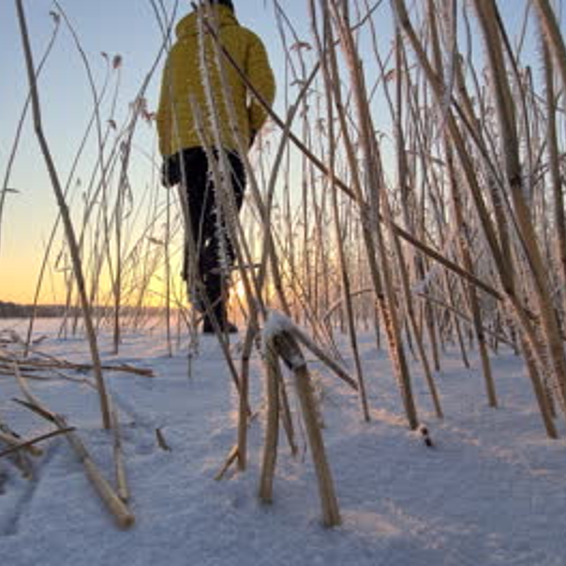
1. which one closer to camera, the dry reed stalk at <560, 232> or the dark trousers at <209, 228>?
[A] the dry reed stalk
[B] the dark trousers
[A] the dry reed stalk
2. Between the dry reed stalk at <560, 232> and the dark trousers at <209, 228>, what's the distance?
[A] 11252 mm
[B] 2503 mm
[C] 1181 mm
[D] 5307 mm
[B] 2503 mm
